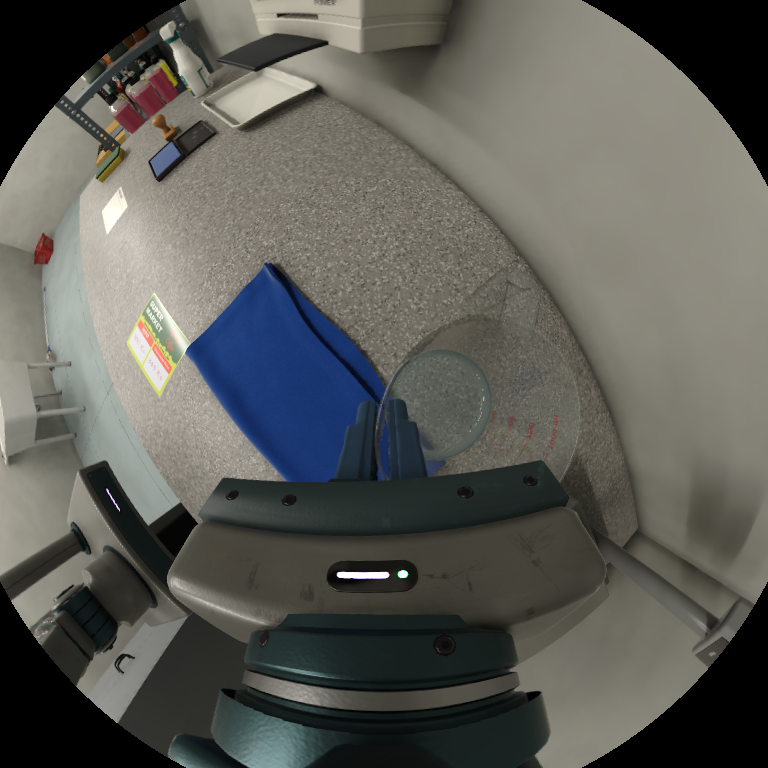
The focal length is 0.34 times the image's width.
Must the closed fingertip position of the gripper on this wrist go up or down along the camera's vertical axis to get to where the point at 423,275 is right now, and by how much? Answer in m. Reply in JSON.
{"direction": "up", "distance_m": 0.147}

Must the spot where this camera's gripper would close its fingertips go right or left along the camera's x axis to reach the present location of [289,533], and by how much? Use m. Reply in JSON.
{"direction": "left", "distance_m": 0.024}

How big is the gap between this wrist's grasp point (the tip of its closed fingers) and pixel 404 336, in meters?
0.15

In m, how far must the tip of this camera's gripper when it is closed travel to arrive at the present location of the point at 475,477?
0.10

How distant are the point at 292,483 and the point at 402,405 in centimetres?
8.6

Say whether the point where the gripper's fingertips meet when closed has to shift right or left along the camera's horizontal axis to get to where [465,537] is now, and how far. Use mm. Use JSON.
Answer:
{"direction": "right", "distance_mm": 19}

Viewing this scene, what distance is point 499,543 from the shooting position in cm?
4.7

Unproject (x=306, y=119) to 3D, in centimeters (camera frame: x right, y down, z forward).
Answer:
(-13.1, -44.8, 26.2)

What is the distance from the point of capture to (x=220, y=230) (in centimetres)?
27.1

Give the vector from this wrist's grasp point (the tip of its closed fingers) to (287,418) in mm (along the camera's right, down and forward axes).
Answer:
(-109, 20, 118)

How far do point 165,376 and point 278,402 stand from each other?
192 mm

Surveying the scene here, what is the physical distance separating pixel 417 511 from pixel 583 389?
14.80 inches

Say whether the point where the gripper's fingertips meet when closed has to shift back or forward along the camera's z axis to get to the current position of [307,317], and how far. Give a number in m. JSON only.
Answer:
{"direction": "forward", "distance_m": 0.117}

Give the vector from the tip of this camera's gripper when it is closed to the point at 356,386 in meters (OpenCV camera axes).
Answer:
(-0.029, -0.016, 0.115)

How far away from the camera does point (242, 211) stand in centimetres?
27.1

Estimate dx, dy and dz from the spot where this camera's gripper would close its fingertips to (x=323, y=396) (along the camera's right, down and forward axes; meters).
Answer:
(-0.066, -0.005, 0.118)

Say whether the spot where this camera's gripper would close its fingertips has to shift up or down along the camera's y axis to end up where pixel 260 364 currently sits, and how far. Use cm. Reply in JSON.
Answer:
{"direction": "up", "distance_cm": 4.1}

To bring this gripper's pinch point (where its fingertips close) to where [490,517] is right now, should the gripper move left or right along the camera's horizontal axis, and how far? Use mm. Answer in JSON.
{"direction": "right", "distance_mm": 27}

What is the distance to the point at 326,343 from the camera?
28.3cm

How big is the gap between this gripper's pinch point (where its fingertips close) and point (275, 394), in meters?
0.17
